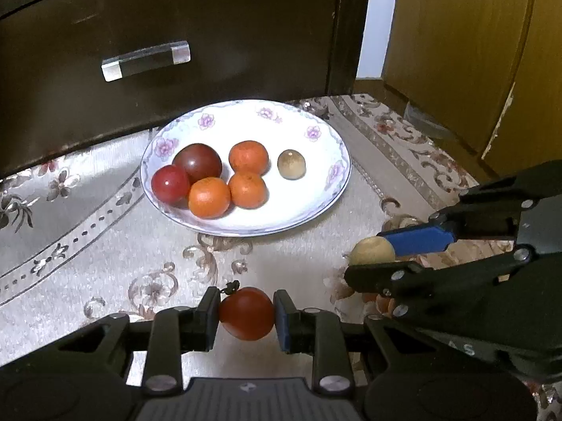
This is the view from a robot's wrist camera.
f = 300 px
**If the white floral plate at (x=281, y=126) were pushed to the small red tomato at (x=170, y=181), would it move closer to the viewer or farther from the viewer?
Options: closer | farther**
closer

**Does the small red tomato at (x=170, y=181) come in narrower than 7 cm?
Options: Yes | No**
Yes

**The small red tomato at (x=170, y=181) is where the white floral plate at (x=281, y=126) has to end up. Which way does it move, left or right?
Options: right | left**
left

